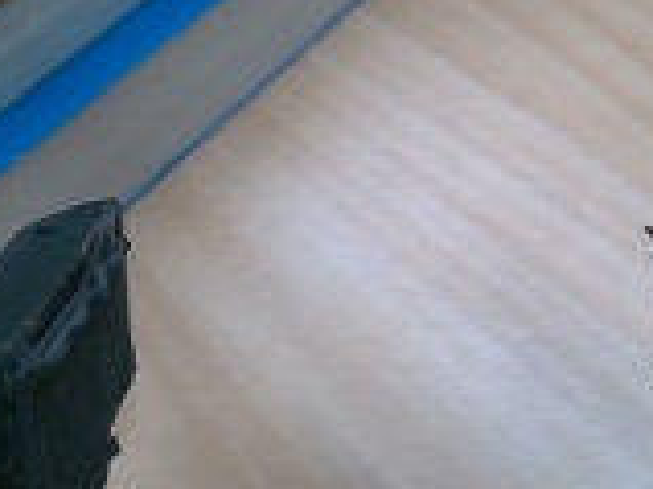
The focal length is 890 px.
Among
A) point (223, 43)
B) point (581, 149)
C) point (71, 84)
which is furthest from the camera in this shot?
point (581, 149)

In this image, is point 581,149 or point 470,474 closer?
point 470,474

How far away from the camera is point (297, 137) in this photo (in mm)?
172

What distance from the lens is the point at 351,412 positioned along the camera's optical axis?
0.478 feet

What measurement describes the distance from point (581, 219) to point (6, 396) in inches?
4.92

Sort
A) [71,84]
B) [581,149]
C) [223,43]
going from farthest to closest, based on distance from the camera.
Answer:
[581,149] > [223,43] > [71,84]

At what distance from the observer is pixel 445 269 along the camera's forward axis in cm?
16.0

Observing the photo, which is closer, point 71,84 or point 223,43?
point 71,84

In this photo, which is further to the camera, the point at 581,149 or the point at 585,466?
the point at 581,149

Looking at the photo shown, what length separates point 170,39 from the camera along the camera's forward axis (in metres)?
0.14

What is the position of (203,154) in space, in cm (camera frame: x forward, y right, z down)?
(16.8, -2.3, -1.7)

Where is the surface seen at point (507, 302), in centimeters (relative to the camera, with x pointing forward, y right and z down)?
(15.8, 3.2, 1.0)

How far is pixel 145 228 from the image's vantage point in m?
0.16

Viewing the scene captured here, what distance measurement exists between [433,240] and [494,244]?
0.01 metres

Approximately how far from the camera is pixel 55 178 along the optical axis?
0.14 m

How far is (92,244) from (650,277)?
0.11 meters

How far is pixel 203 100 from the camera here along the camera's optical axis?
16.0 cm

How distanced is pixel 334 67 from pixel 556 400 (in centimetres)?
7.8

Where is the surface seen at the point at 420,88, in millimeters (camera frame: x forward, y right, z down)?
(180, 19, -32)

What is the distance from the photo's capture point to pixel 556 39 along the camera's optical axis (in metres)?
0.19

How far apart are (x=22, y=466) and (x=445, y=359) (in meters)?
0.09

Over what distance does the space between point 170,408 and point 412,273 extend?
0.158 feet

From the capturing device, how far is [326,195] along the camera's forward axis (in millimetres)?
166
